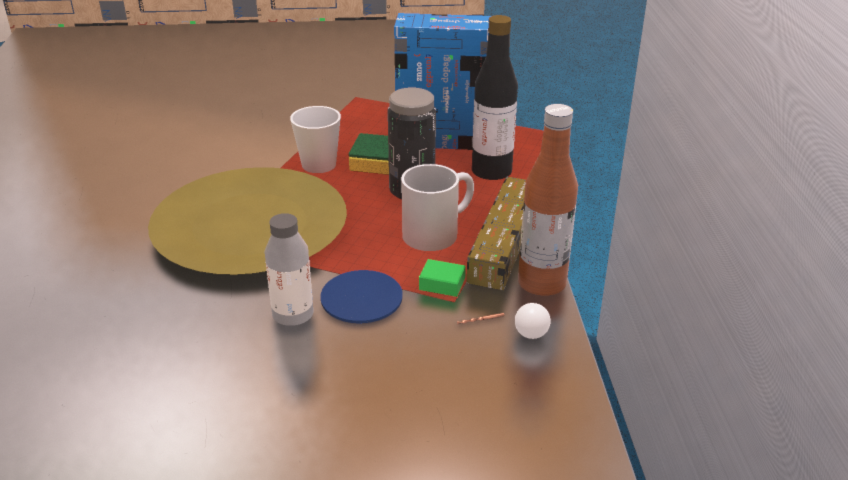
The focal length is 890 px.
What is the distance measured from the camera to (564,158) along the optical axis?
0.978 m

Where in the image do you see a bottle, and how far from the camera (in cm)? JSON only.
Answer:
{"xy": [549, 209], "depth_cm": 99.6}

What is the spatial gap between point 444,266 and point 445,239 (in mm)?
69

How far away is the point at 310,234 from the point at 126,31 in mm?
857

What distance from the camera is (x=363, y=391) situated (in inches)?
36.60

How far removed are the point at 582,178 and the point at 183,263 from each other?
7.166 feet

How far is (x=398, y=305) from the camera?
104.1 cm

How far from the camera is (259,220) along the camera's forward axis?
1.190m

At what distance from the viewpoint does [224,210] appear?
1210mm

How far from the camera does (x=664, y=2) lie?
1751 mm

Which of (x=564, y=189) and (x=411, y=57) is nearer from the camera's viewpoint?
(x=564, y=189)

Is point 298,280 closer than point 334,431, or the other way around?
point 334,431

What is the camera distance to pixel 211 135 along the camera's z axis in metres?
1.400

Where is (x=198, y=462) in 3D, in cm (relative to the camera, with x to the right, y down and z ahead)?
(-21.6, 21.3, 84.9)

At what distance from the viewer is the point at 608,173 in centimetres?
311.7

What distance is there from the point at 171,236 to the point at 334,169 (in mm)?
274

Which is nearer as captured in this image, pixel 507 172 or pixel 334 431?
pixel 334 431

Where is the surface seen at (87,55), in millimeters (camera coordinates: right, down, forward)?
(-631, -346, 1662)
